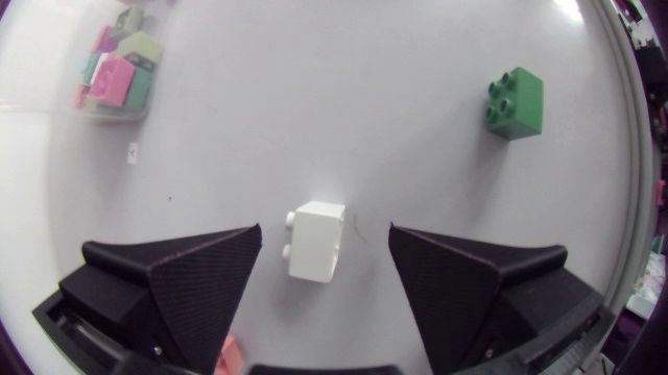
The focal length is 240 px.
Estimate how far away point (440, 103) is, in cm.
11.7
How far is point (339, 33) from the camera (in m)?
0.126
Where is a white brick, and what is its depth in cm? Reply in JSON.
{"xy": [316, 242], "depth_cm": 9.5}
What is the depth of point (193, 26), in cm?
14.4
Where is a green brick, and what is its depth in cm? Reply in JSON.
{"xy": [516, 102], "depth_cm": 8.2}
